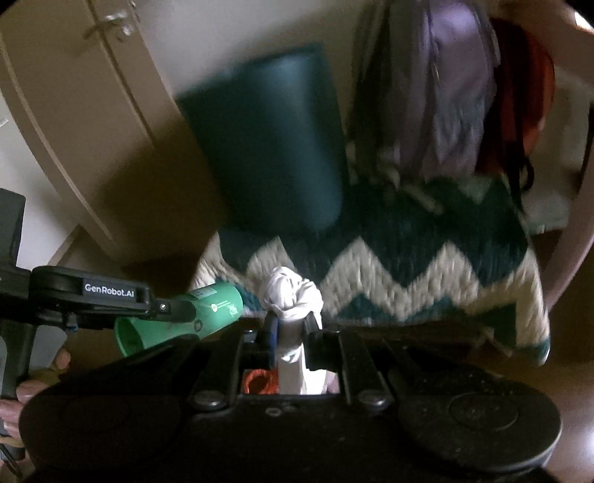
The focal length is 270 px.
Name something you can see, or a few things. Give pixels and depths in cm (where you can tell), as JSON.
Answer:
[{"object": "teal-and-white zigzag blanket", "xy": [408, 260], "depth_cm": 38.0}, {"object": "teal pillow", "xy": [271, 149], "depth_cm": 35.4}, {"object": "beige cupboard door", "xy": [74, 93]}, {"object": "crumpled white tissue", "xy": [291, 297], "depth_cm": 13.1}]

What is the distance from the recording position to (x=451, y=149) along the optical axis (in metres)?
0.390

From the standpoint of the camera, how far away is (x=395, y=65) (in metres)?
0.352

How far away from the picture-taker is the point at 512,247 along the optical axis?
1.062 ft

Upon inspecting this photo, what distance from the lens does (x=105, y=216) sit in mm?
1002

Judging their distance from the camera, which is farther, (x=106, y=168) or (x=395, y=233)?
(x=106, y=168)

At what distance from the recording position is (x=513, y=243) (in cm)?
32.6

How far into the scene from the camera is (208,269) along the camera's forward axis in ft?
1.733

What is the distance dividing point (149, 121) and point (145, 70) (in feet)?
0.572

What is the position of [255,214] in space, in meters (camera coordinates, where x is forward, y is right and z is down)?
(0.469, -0.060, -0.060)

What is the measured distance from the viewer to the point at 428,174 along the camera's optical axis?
446mm

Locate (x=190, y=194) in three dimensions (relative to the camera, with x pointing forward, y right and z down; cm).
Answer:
(93.4, -36.0, -19.9)

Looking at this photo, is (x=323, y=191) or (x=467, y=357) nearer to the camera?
(x=323, y=191)

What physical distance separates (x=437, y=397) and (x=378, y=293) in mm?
393

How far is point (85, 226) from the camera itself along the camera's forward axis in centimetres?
103.3

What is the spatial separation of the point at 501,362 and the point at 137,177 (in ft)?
4.212

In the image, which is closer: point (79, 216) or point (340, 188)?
point (340, 188)

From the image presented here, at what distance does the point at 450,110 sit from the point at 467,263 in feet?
0.803
